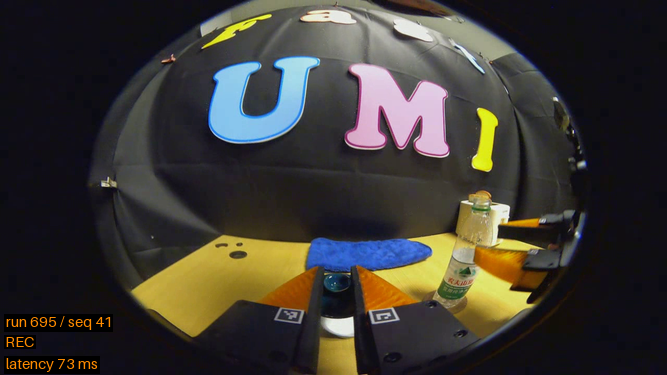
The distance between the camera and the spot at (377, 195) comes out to 46.0 cm.
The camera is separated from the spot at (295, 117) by 37.0 cm.
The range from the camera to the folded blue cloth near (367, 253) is 41.4 cm.
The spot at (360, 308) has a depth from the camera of 7.2 cm.
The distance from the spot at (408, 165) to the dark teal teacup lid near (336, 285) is 42.8 cm.
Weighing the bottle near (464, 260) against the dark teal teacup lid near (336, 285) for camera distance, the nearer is the dark teal teacup lid.
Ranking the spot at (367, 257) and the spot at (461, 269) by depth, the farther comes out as the spot at (367, 257).
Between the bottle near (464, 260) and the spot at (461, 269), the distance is 1.6 cm.
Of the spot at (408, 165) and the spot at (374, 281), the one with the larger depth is the spot at (408, 165).
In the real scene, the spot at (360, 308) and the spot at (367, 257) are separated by 35.4 cm, point to point.
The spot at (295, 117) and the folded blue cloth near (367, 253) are 44.8 cm apart.
